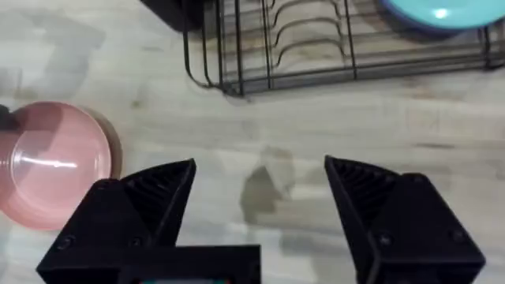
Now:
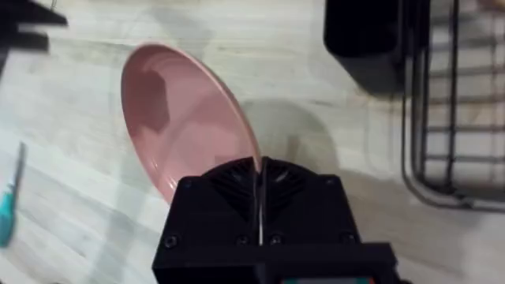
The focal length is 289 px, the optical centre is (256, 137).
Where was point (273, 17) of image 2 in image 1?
out of view
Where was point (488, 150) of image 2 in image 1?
[262, 63]
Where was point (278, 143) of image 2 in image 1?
[121, 87]
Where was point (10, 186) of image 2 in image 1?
out of view
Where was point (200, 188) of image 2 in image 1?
on the gripper
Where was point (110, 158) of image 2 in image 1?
out of view
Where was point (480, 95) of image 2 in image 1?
[253, 27]
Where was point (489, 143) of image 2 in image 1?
[262, 59]
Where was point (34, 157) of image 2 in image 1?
out of view
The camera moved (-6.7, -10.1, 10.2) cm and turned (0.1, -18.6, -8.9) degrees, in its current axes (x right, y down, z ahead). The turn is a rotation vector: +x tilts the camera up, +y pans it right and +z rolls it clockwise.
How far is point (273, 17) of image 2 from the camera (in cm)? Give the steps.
Match in image 1: out of view, so can't triangulate
Depth by eye: about 39.4 cm
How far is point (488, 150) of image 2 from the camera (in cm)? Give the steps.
Match in image 1: (262, 63)
Lens distortion: small
Without the rotation = (262, 63) rotated by (-0.1, 18.6, 8.9) degrees = (372, 68)
Shift in x = 372 - 488 = -116 px
Pixels from centre = 372 - 256 = 116 px
Depth = (focal length * move right - pixels from centre * move ahead) / shift = (289 * (-6.7) - 116 * 10.2) / (-116) = (-1936.3 - 1183.2) / (-116) = -3119.5 / (-116) = 26.9 cm
